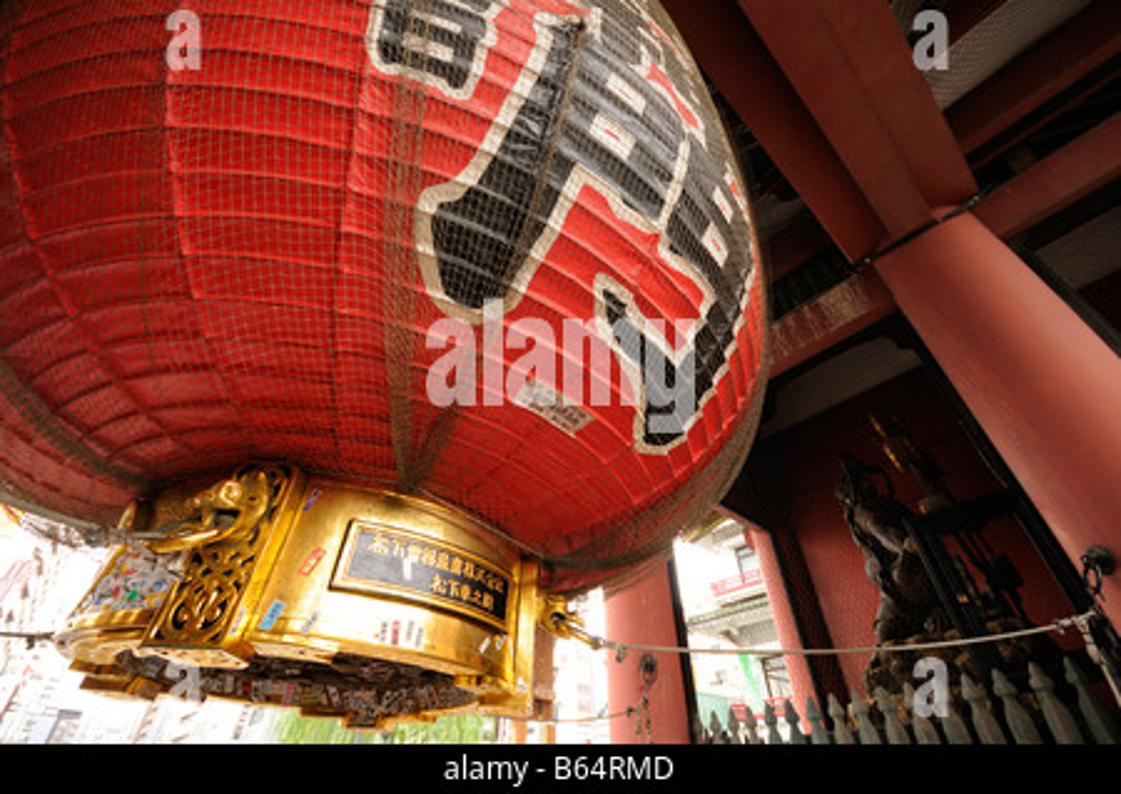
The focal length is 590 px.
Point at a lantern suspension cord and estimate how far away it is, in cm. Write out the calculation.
Pixel: (813, 653)
Endpoints: (569, 633), (1092, 613)
Span in the image = √((1092 - 569)² + (633 - 613)²) = 523 px
Actual span ≈ 232.2 cm
Distance = focal length × actual span / span in the image = 590 × 232.2 / 523 = 261.9 cm
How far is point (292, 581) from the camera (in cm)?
192.3
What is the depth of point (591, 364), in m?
1.838
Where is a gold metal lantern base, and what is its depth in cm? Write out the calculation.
Pixel: (315, 606)
Endpoints: (90, 591), (539, 621)
Span in the image = √((539 - 90)² + (621 - 591)²) = 450 px
Actual span ≈ 152.6 cm
Distance = focal length × actual span / span in the image = 590 × 152.6 / 450 = 200.1 cm
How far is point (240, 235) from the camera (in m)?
1.650
